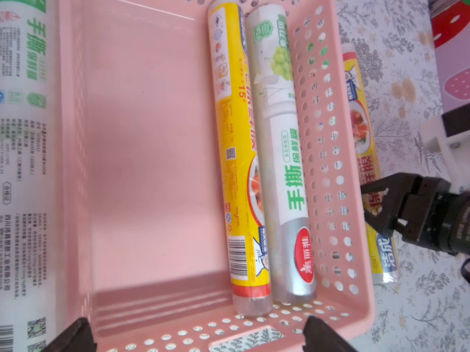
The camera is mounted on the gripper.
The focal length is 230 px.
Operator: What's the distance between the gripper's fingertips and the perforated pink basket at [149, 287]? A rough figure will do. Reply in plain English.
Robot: The distance separating the perforated pink basket from the fingertips is 14 centimeters.
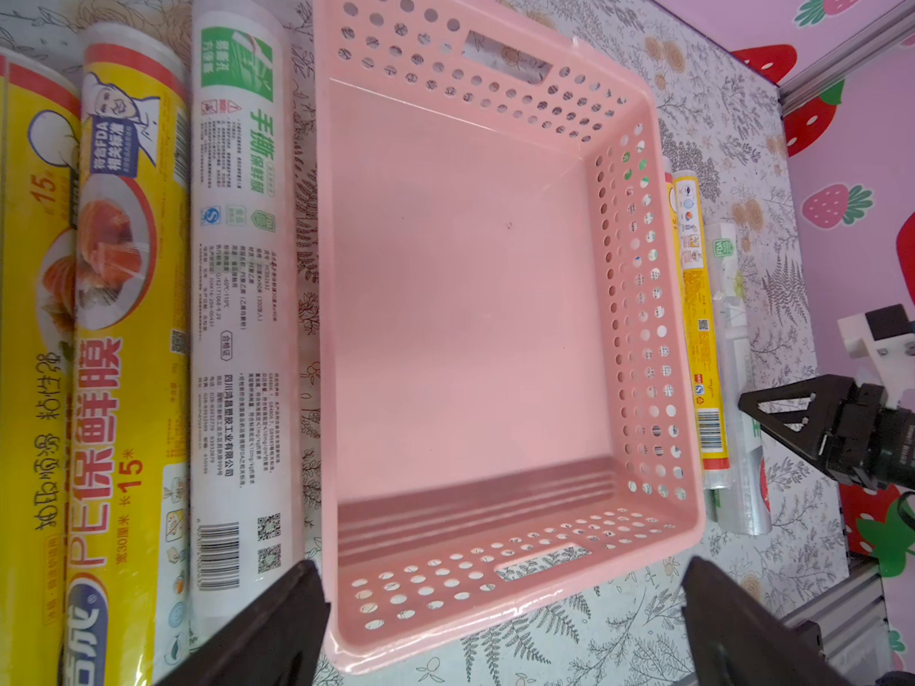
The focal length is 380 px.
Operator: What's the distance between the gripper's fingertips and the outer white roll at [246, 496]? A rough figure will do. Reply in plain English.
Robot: The distance separating the outer white roll at [246, 496] from the fingertips is 15 centimeters.
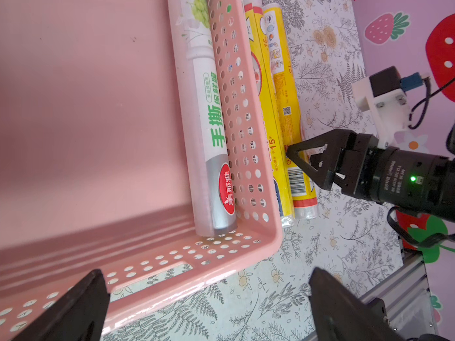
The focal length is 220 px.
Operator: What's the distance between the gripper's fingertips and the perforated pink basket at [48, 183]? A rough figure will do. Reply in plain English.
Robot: The distance separating the perforated pink basket from the fingertips is 19 centimeters.
